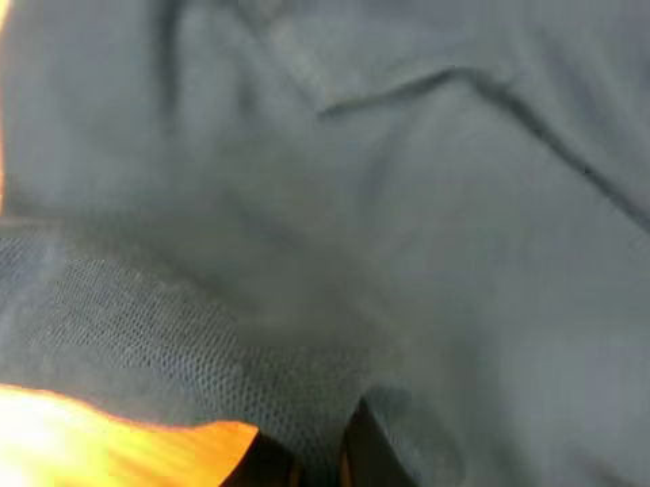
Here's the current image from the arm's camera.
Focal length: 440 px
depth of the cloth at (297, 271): 21.1 centimetres
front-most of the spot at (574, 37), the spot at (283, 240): The spot at (283, 240)
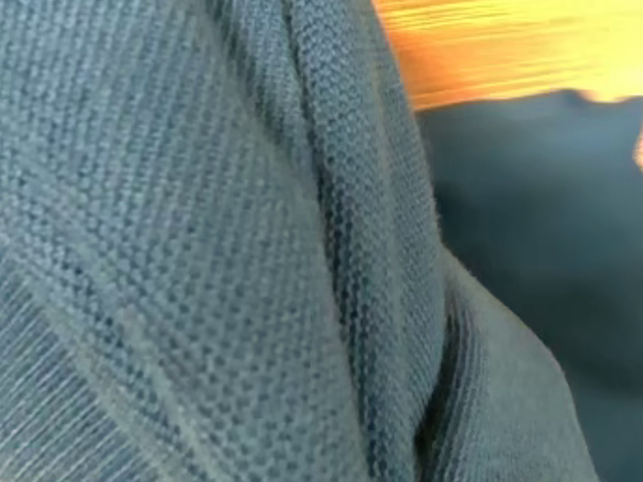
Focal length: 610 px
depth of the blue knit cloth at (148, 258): 6.6 centimetres
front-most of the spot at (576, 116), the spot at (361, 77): The spot at (361, 77)
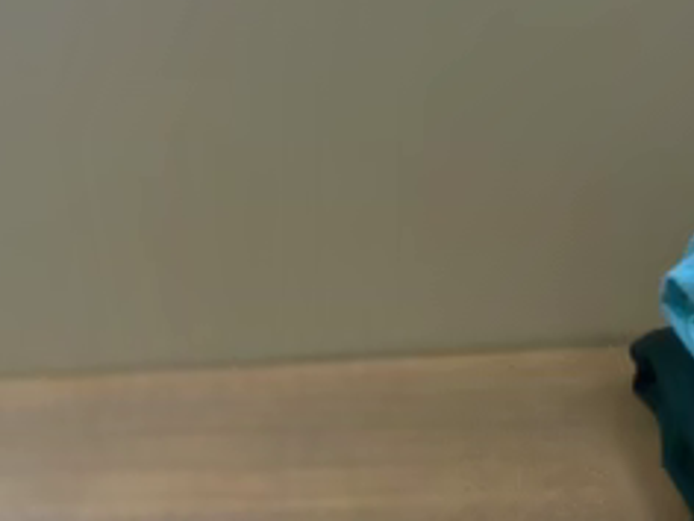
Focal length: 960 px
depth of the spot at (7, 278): 68.5 centimetres
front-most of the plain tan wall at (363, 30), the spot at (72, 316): The plain tan wall at (363, 30)
